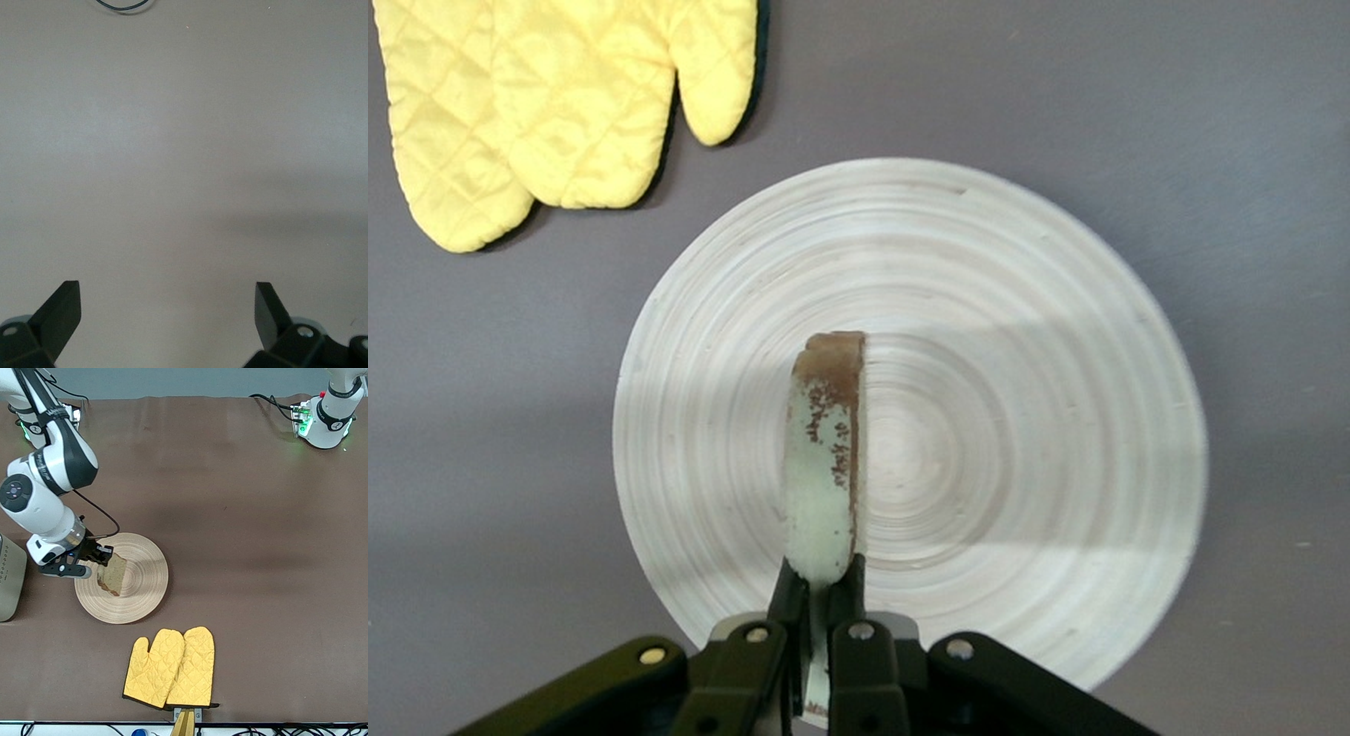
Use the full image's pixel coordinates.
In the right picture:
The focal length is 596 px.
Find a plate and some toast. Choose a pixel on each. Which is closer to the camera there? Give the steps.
Plate: pixel (1028, 460), depth ≈ 31.2 cm
Toast: pixel (824, 476), depth ≈ 13.7 cm
Compare the depths: 13.7 < 31.2
Answer: toast
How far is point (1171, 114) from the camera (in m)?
0.295
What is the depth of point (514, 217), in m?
0.368
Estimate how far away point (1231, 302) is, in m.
0.298
